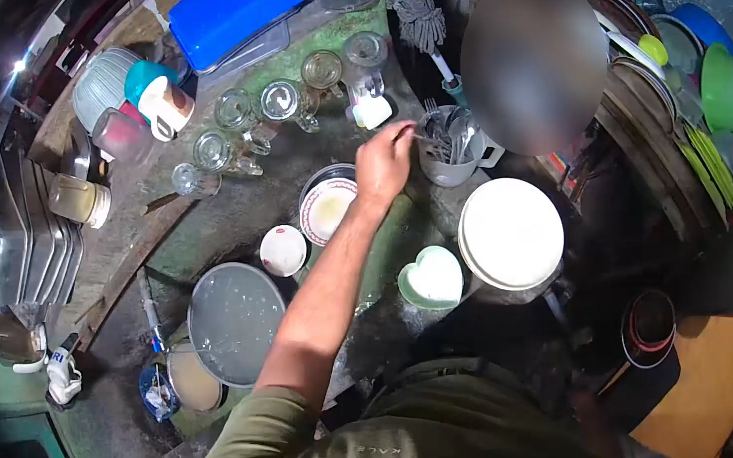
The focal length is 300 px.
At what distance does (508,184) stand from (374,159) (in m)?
0.308

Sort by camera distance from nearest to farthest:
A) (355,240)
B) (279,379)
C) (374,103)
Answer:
(279,379) → (355,240) → (374,103)

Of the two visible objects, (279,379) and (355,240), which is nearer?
(279,379)

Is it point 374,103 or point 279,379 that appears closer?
point 279,379

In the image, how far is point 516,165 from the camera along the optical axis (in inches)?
51.09

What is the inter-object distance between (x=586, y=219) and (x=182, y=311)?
1.696 meters

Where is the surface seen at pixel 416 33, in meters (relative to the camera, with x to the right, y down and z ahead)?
(0.100, -0.441, 0.571)

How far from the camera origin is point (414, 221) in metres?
0.942

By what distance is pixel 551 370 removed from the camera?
1.284m

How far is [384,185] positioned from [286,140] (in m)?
0.394

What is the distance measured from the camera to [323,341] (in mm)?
359

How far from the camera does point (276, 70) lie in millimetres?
492

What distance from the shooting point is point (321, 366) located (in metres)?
0.345

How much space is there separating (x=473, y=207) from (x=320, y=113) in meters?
0.441

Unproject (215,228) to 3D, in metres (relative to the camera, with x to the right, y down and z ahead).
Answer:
(-0.421, -0.005, 0.767)

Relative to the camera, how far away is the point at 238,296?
0.848 metres

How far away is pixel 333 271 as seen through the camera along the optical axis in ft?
1.282

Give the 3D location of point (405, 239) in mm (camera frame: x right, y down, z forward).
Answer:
(123, 34, 944)

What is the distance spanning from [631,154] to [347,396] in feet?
3.345

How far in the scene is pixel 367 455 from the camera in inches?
7.82

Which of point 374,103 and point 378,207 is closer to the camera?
point 378,207

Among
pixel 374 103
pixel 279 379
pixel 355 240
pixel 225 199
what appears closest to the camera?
pixel 279 379

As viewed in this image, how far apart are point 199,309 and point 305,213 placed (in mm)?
473
